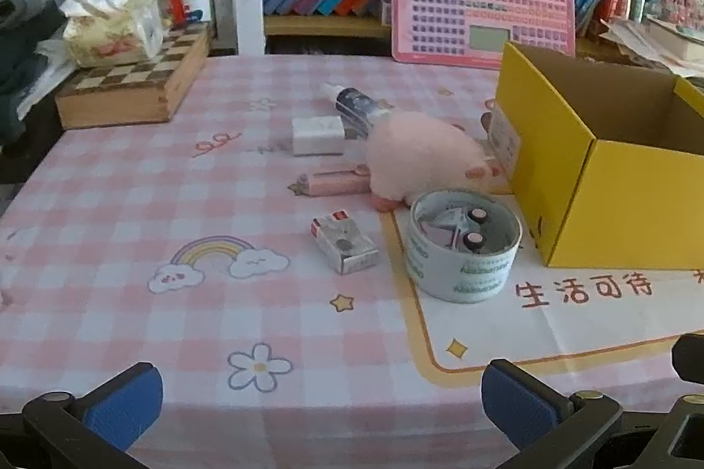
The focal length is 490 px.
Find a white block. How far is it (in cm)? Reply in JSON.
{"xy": [318, 136], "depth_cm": 48.4}
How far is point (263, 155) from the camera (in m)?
0.499
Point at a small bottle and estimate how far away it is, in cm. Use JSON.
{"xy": [356, 104], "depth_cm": 53.2}
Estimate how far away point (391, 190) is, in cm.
41.2
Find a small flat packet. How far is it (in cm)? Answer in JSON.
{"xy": [346, 244], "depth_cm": 37.1}
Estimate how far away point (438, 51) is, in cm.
71.5
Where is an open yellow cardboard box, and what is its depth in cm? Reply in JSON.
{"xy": [646, 195], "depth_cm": 32.1}
